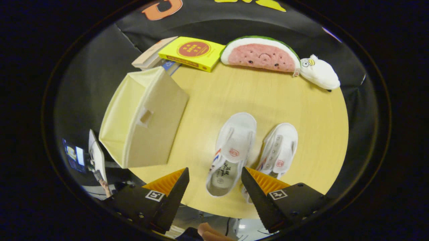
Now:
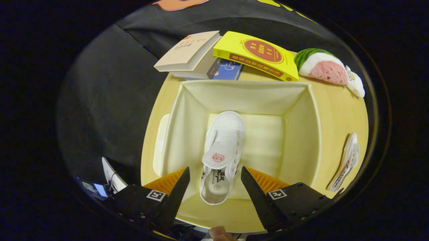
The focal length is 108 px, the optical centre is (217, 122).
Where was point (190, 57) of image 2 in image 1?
[146, 59]
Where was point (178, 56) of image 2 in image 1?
[143, 58]
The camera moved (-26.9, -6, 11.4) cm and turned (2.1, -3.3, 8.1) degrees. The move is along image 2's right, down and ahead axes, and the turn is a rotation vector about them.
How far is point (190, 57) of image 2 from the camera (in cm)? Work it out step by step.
In image 1: (146, 59)
Lens distortion: too large to triangulate
Depth by eye ~ 23.2 cm
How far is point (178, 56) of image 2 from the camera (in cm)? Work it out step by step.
In image 1: (143, 58)
Lens distortion: too large to triangulate
Depth by eye ~ 25.2 cm
